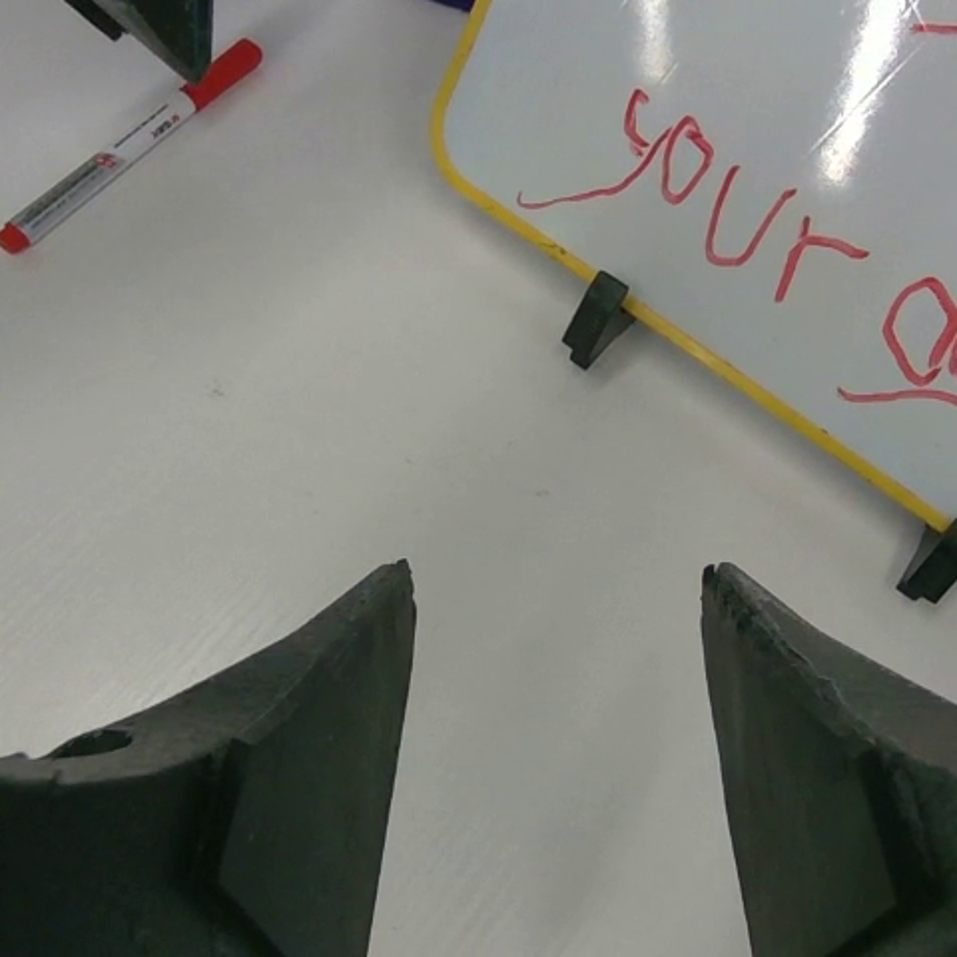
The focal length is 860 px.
- What's the z-distance of the marker from the camera?
- 14.2 inches
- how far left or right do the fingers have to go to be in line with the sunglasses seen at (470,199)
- The camera can't see the sunglasses from here.
- Point to a whiteboard.
- (724,82)
